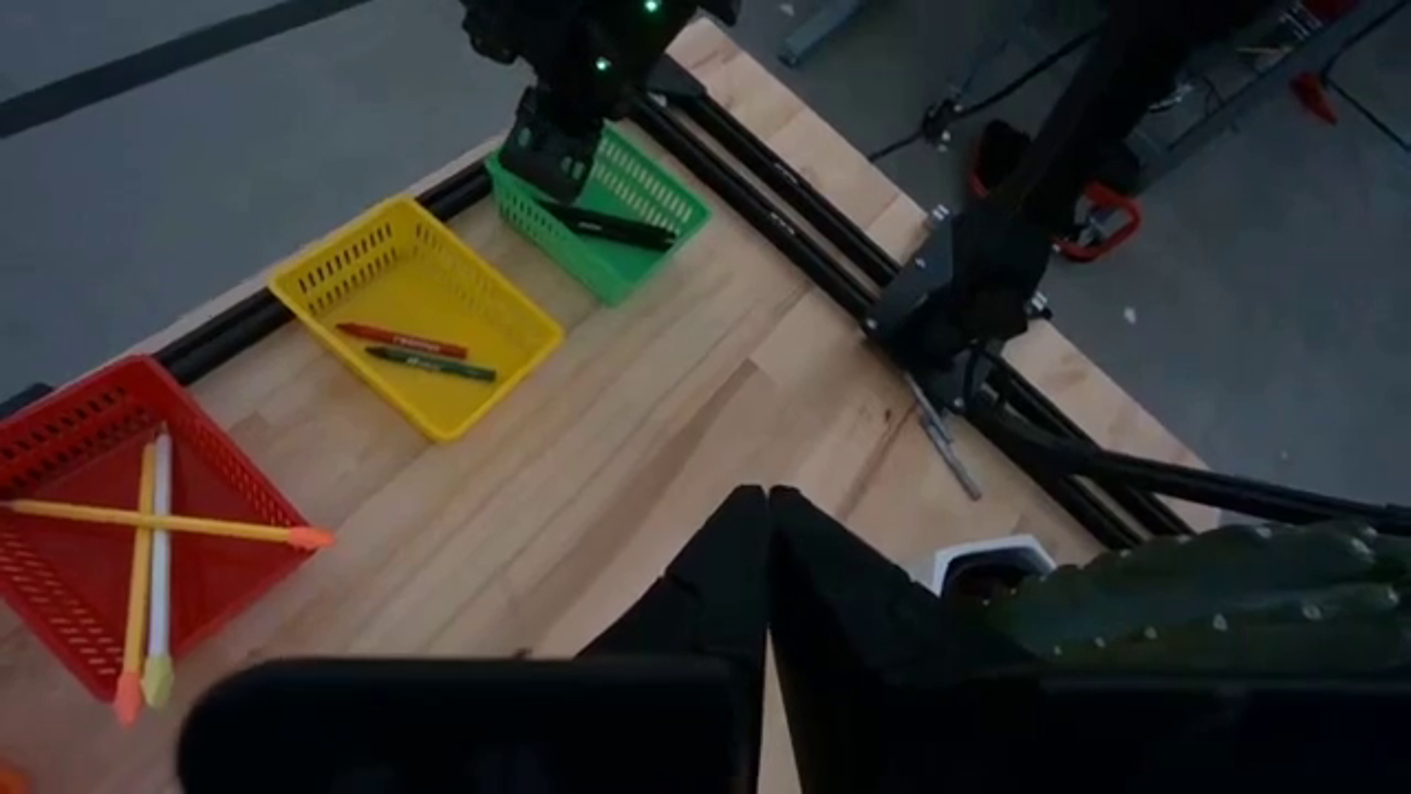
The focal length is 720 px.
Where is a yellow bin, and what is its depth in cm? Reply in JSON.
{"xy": [393, 276], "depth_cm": 51.9}
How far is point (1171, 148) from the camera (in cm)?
194.7
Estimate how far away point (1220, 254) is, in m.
2.540
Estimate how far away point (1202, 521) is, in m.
0.721
